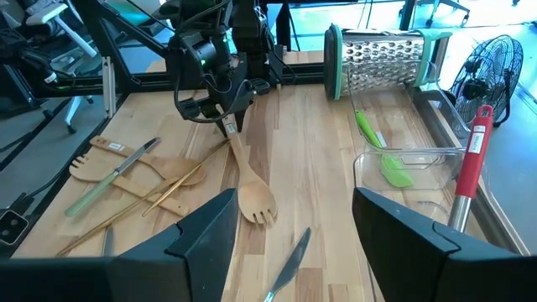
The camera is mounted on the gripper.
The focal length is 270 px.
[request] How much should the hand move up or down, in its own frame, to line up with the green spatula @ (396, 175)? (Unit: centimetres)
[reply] The up/down move of the end effector in its own frame that lines it up with the green spatula @ (396, 175) is 15.2 cm down.
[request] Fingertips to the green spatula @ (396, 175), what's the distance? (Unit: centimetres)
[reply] The fingertips are 42.3 cm from the green spatula @ (396, 175).
